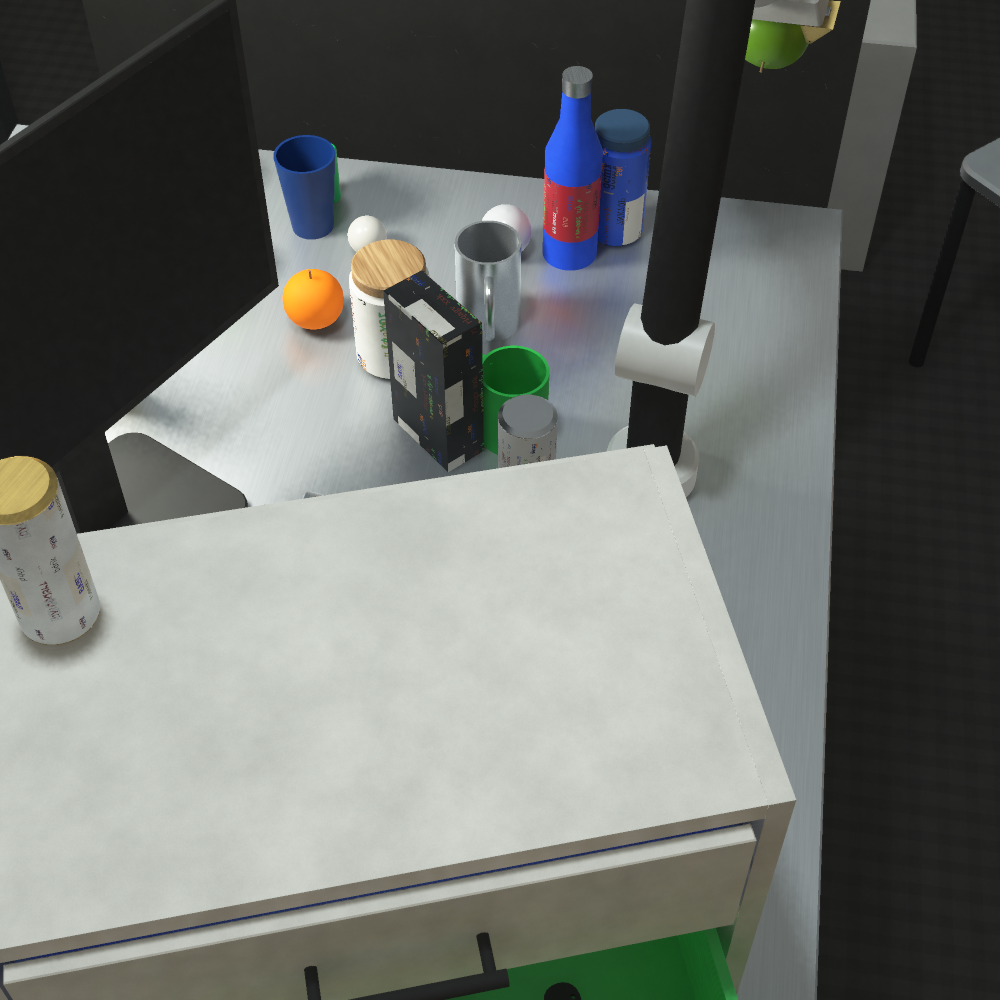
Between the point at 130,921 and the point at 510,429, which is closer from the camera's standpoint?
the point at 130,921

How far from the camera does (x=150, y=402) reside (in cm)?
155.2

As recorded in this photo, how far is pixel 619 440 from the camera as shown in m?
1.472

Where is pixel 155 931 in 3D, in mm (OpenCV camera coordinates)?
(-200, 251, 891)

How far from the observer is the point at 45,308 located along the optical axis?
3.967ft

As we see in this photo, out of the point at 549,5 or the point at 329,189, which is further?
the point at 549,5

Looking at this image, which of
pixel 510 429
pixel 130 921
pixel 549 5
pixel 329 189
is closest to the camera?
pixel 130 921

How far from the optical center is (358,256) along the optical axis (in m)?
1.503

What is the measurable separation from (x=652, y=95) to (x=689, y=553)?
1093 mm

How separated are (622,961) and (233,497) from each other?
57.9 cm

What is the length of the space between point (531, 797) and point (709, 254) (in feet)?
1.782

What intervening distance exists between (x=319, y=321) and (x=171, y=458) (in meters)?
0.219

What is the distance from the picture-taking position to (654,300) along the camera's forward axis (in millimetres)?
1303

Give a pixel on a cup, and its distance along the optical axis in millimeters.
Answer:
[307,184], 1641 millimeters

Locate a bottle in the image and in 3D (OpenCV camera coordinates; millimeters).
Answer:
(572,178), at (75, -332, 1580)

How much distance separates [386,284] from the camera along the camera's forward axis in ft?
4.845

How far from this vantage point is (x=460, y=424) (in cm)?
145.4

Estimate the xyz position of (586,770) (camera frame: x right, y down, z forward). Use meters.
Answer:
(0.053, 0.166, 0.941)

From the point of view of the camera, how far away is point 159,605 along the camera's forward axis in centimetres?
102.1
